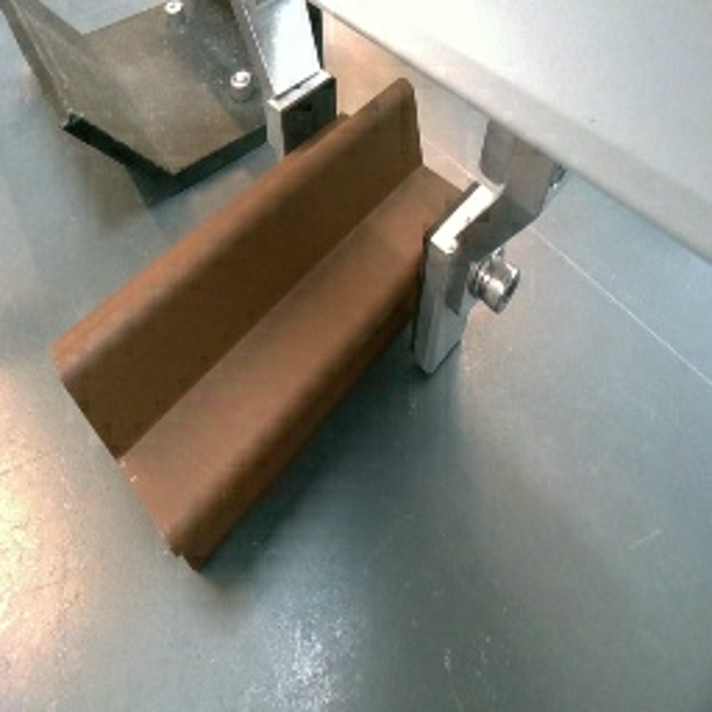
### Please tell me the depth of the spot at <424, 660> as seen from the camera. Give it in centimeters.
About 10.0 centimeters

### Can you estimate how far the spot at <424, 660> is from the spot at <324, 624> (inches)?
About 1.0 inches

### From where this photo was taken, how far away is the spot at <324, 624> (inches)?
About 4.1 inches

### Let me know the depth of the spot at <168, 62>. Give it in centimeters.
About 21.5 centimeters

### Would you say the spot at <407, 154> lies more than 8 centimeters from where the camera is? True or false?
True

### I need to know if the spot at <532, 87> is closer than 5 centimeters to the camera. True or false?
False

